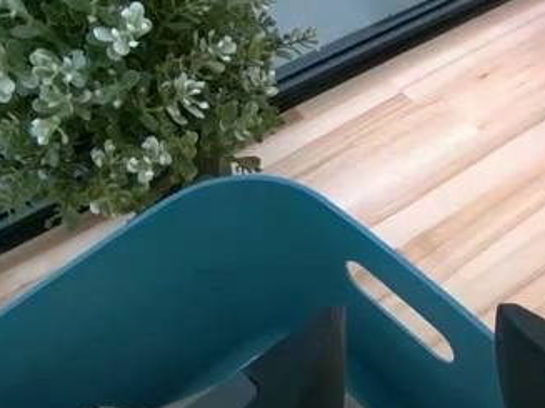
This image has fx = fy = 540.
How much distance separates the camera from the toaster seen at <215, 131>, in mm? I can't see the toaster here.
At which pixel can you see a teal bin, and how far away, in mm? <205, 267>, 260 mm
